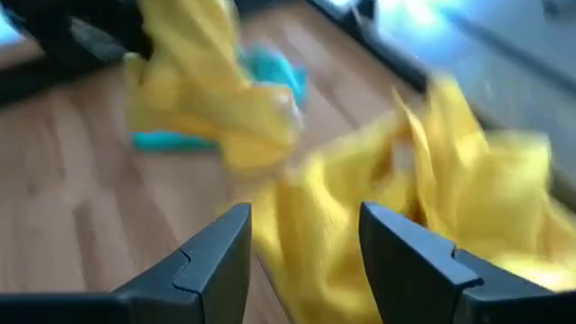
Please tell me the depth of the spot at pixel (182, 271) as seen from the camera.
6.5 centimetres
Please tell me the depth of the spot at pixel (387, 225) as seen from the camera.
8.7 centimetres
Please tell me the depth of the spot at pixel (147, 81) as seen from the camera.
24.4 centimetres
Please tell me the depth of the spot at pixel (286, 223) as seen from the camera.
23.7 centimetres
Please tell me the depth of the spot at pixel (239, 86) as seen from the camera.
23.9 centimetres
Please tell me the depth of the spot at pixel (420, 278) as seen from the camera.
7.2 centimetres
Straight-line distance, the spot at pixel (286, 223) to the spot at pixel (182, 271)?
17.4 centimetres
